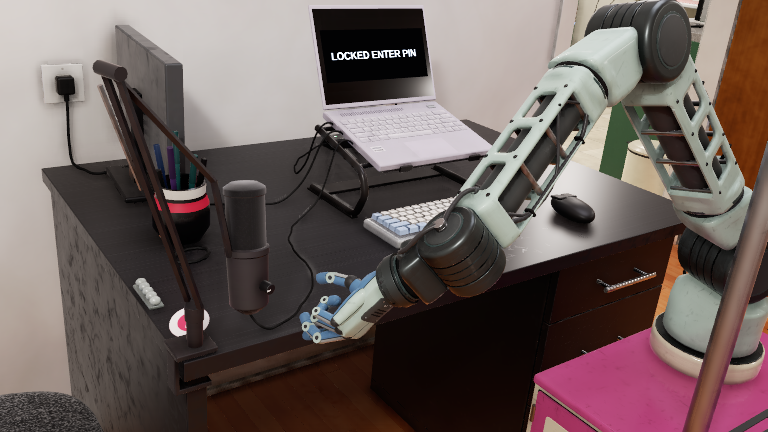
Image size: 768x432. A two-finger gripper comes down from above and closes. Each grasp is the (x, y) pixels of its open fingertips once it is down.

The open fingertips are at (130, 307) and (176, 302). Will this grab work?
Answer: Yes

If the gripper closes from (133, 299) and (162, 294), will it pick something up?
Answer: Yes

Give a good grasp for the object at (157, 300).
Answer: [[133, 298], [159, 293]]

